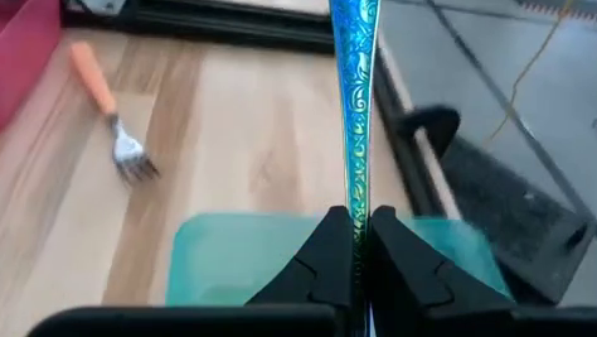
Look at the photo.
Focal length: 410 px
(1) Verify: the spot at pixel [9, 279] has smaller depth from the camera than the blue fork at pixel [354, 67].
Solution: No.
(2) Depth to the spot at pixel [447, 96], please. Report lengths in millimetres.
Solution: 1993 millimetres.
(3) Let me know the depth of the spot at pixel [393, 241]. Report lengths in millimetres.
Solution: 82 millimetres.
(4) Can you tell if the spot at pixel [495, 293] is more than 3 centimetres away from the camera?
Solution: Yes.
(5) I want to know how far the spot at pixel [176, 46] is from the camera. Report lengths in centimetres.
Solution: 46 centimetres.
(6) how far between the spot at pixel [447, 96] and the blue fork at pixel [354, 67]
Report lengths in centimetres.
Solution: 206 centimetres.
